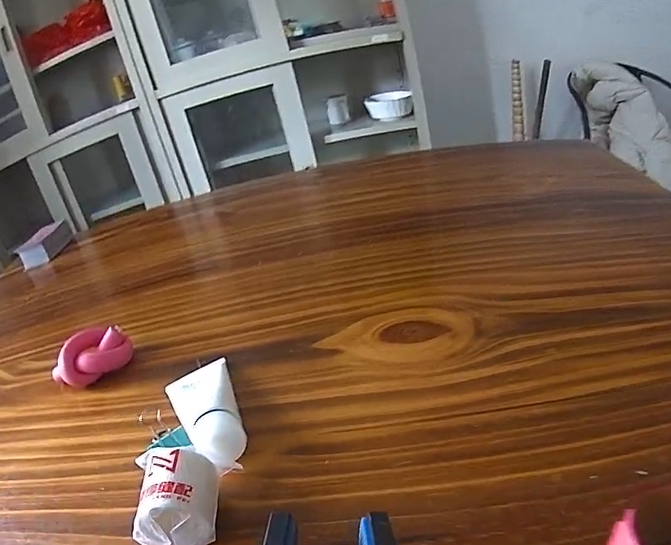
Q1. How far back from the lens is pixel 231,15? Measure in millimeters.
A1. 1434 mm

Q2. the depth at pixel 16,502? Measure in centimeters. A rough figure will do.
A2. 25 cm

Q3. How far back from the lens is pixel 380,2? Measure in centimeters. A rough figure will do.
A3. 145 cm

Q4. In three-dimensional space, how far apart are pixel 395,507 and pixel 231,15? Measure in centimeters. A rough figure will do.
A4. 159 cm

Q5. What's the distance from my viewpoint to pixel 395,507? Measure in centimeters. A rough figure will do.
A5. 20 cm

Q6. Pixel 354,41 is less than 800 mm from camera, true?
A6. No

